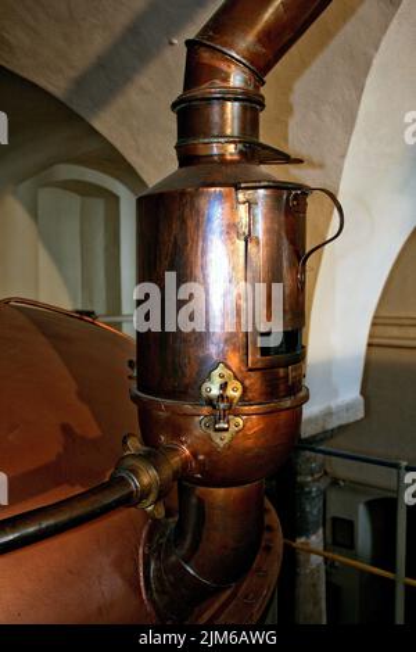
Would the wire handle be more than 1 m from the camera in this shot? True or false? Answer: true
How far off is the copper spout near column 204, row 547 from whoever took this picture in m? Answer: 1.78
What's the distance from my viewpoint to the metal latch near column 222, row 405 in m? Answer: 1.65
